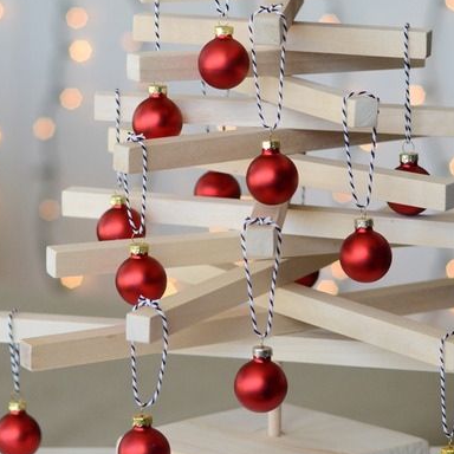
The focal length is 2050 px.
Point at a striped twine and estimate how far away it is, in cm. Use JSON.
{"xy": [250, 276], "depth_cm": 108.8}
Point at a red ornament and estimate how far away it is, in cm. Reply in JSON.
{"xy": [260, 382], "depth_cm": 104.3}
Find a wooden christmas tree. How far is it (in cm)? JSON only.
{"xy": [272, 227], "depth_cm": 104.2}
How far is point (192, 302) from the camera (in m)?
1.054
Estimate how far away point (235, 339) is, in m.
1.106
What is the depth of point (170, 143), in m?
1.058
